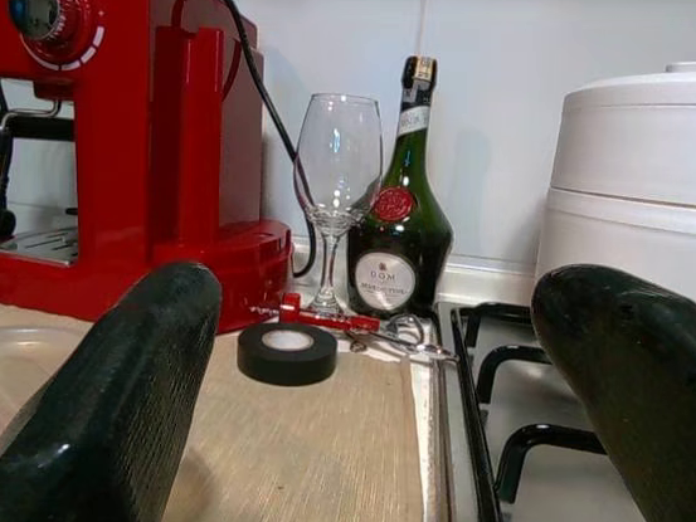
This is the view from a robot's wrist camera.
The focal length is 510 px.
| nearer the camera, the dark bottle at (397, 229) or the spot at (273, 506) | The spot at (273, 506). |
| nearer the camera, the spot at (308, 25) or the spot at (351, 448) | The spot at (351, 448). |
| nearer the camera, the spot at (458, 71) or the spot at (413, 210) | The spot at (413, 210). |
